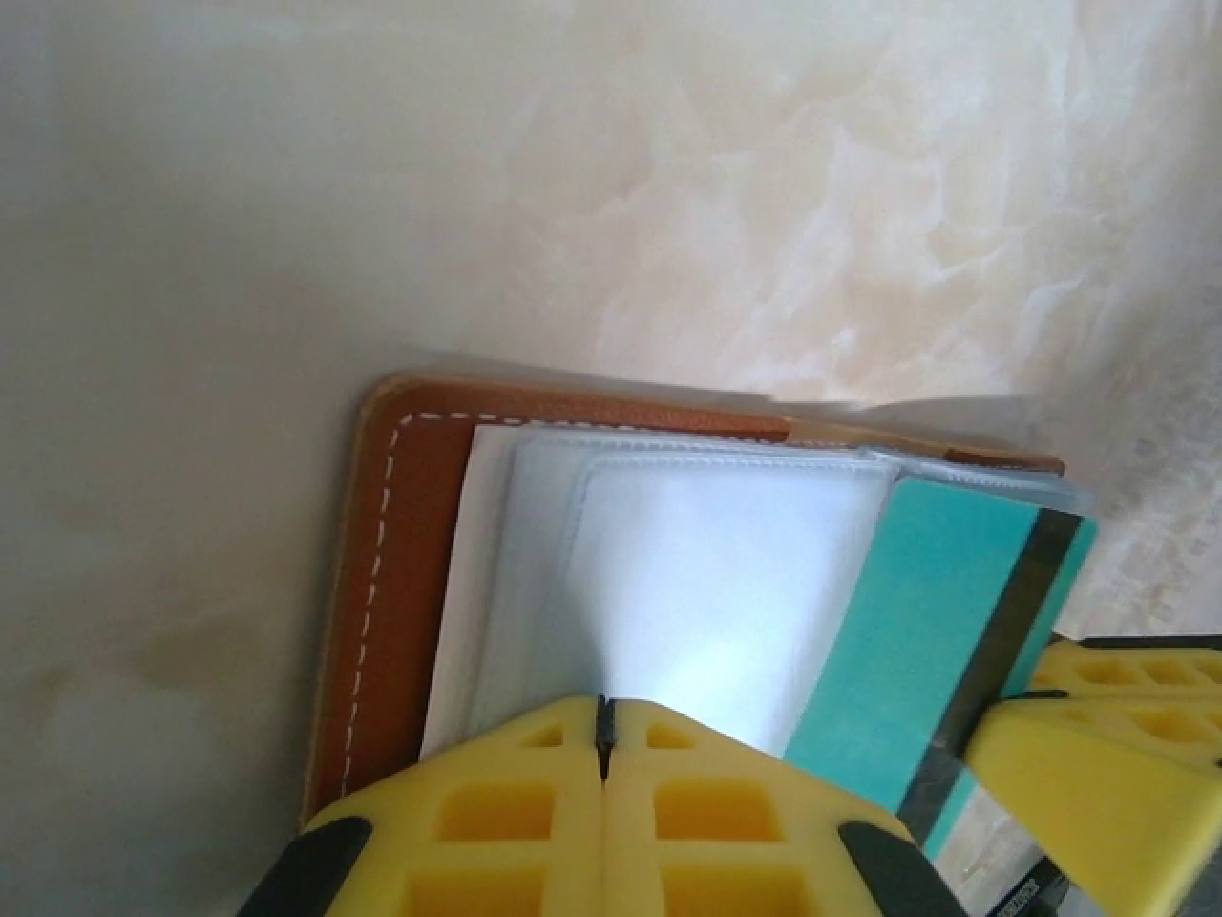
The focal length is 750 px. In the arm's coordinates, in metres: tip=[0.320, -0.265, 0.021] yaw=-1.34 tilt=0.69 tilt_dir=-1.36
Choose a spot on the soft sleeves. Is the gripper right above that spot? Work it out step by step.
Soft sleeves: pixel (709, 574)
Going straight down, the gripper lands at: (568, 704)
Gap right in the image ~ 0.018 m
Gap up in the image ~ 0.018 m
Image right, in the arm's axes = (cos(yaw), sin(yaw)) = (cos(-1.34), sin(-1.34)) = (0.229, -0.973)
Image up, in the arm's axes = (-sin(yaw), cos(yaw)) = (0.973, 0.229)
Move = gap right * image right + gap up * image up = 0.018 * (0.229, -0.973) + 0.018 * (0.973, 0.229) = (0.022, -0.013) m
Goal = tip + move = (0.320, -0.265) + (0.022, -0.013) = (0.342, -0.278) m
Distance to move = sqrt(0.022**2 + (-0.013)**2) = 0.026 m
Lined up (within 0.02 m)? 0.026 >= 0.02, so no
